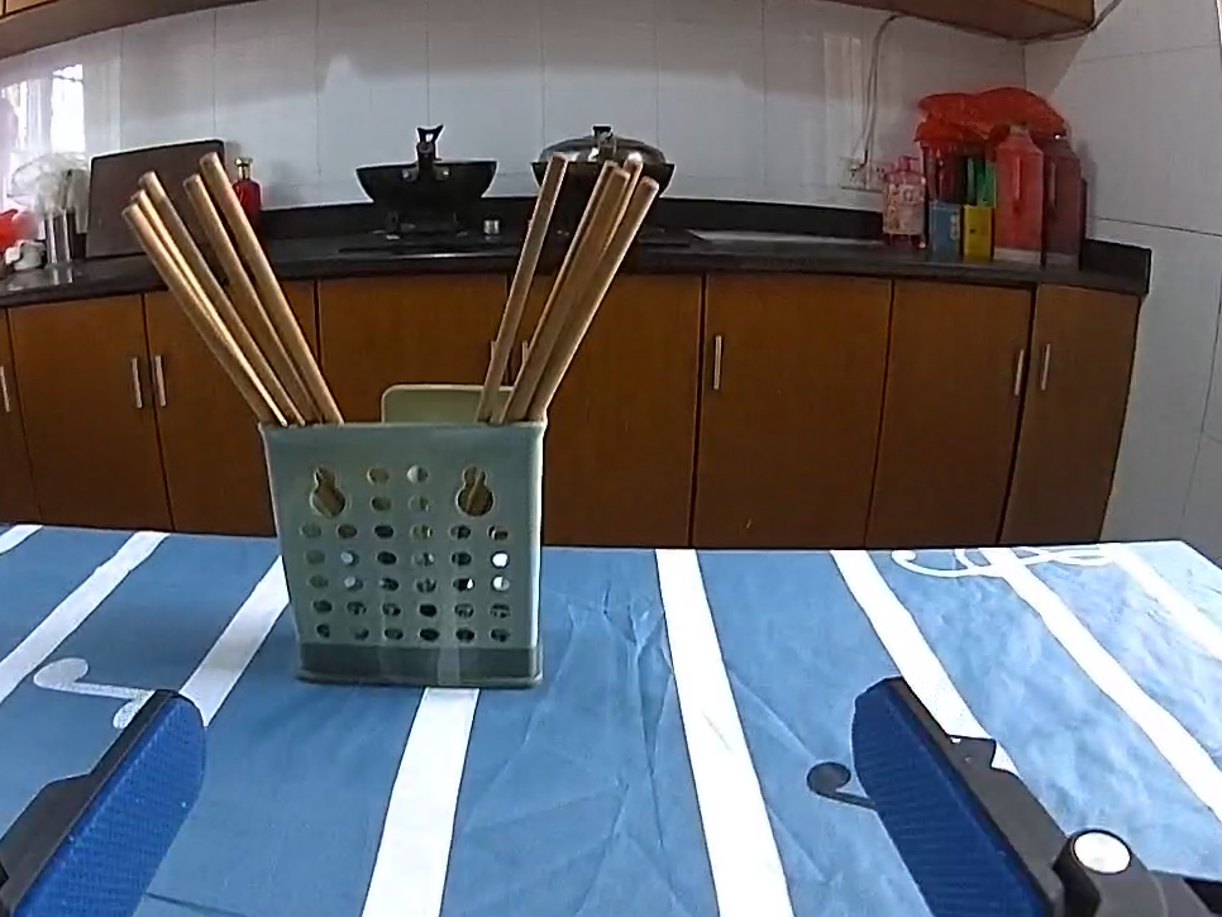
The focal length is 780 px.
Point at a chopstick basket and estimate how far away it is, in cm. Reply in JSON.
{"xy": [409, 521], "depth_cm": 36.5}
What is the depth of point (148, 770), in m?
0.092
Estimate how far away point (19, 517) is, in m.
1.622
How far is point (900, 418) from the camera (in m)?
1.574
